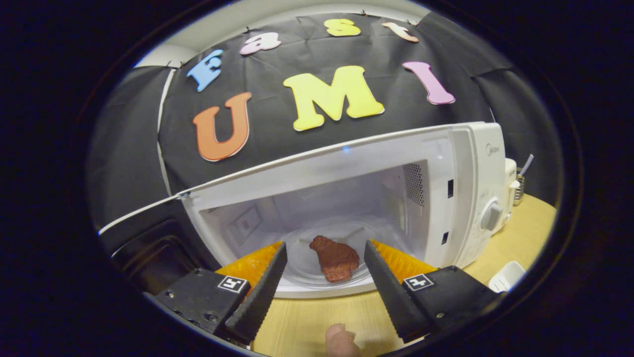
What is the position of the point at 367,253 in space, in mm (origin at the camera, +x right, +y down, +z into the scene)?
(46, 77, 134)

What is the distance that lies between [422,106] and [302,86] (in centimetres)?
54.0

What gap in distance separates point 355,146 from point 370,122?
0.530 m

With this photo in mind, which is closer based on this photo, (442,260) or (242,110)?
(442,260)

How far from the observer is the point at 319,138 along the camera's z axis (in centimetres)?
59.4

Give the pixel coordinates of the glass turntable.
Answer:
(307, 270)

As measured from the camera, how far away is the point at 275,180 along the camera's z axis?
14.5cm

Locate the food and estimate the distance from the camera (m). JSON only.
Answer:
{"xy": [336, 259], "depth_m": 0.245}

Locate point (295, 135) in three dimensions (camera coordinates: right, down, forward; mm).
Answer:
(-92, -207, 591)

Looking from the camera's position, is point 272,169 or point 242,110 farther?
point 242,110

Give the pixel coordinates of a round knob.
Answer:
(490,216)

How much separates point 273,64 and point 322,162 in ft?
2.520

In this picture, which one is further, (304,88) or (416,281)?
(304,88)

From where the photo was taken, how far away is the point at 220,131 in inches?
22.71

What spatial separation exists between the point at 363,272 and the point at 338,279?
0.042 m

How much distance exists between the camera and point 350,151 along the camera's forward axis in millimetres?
132

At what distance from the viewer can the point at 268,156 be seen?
0.598 meters

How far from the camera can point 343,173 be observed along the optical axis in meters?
0.138

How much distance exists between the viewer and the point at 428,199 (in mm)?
151

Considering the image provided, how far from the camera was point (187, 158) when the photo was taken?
1.876 feet

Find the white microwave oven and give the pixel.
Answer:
(470,198)
